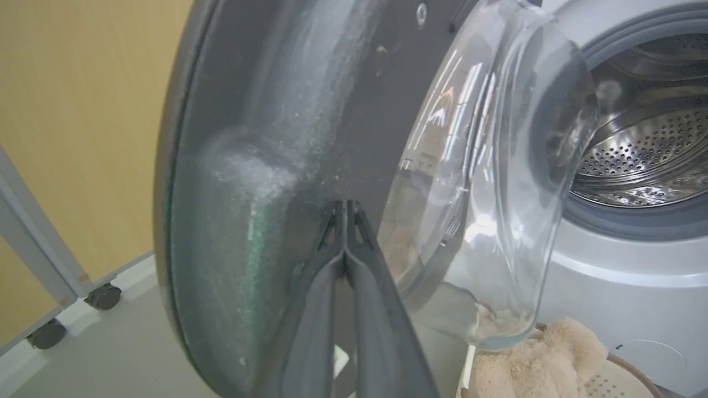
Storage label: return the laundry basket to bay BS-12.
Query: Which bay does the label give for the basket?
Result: BS-12
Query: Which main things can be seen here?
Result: Washing machine, open door, gripper, basket, fluffy cloth, yellowish panels, casters
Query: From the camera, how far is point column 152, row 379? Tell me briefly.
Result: Roughly 56.5 centimetres.
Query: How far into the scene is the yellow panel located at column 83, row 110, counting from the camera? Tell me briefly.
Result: Looks like 48.8 centimetres.
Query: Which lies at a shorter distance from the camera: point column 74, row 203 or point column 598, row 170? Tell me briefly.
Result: Closer: point column 74, row 203
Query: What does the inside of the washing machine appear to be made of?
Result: It appears to be made of shiny metal.
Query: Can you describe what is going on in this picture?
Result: A dark gripper is close to the open, rounded door of a front-loading washing machine. The machine's interior is visible on the right, and a basket with fluffy cloth in it sits below. Yellowish panels on black casters stand on the left.
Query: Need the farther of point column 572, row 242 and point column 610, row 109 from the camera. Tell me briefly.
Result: The farther one is point column 610, row 109.
